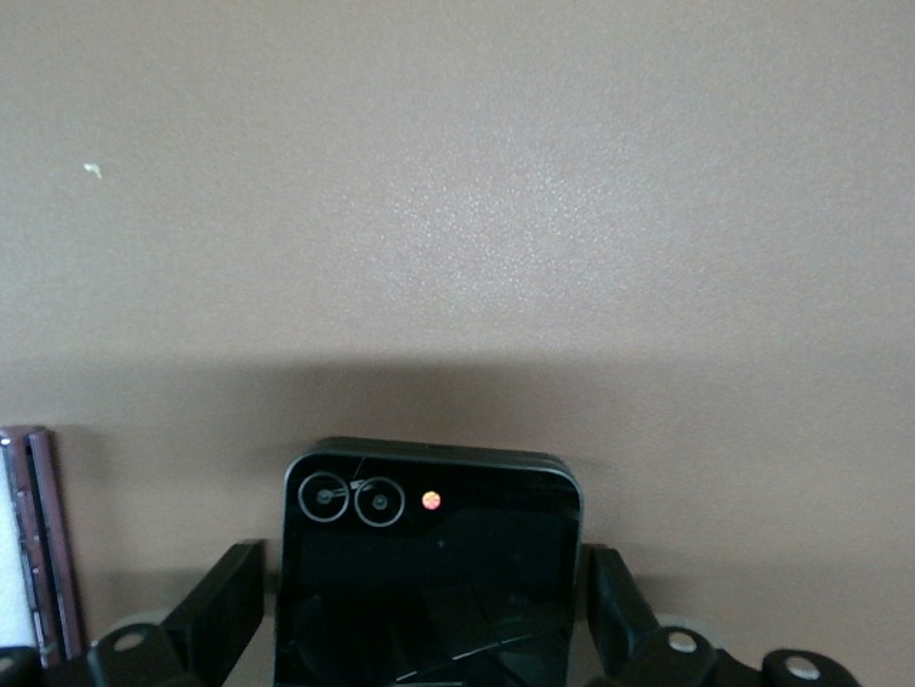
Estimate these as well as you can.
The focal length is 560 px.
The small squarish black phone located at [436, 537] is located 4 centimetres from the end effector's fingertips.
